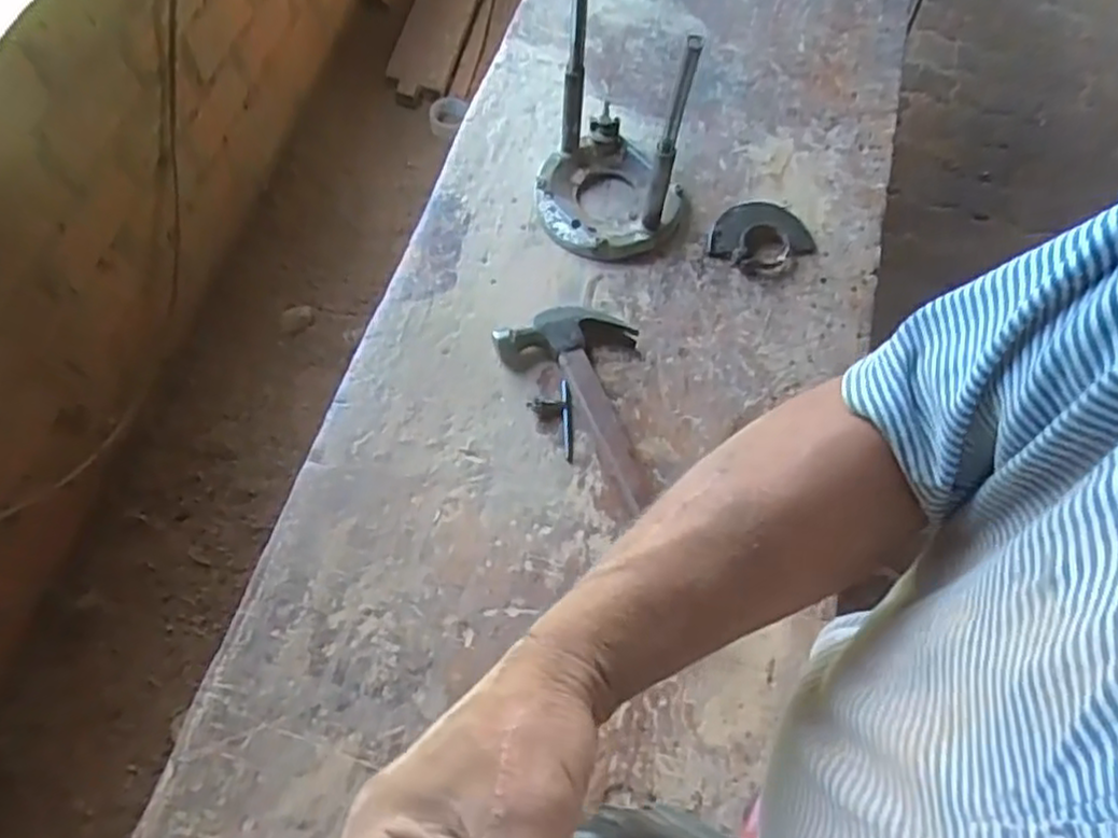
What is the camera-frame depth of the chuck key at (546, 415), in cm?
71.3
